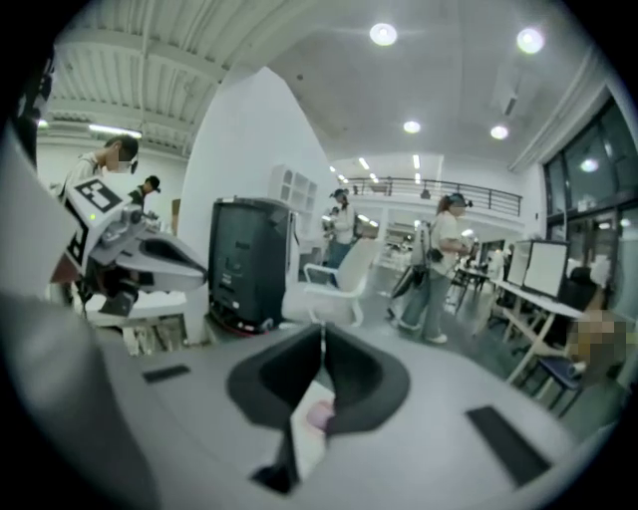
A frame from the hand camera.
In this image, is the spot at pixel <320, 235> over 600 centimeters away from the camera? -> no
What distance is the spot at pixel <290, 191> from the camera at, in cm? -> 244.6 centimeters.
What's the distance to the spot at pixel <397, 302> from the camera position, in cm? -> About 228.0 centimeters from the camera.
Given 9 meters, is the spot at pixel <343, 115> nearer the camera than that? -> yes
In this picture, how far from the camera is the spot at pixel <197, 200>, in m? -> Roughly 0.987 meters.
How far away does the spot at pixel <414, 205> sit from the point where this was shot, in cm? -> It's about 487.3 centimeters away.
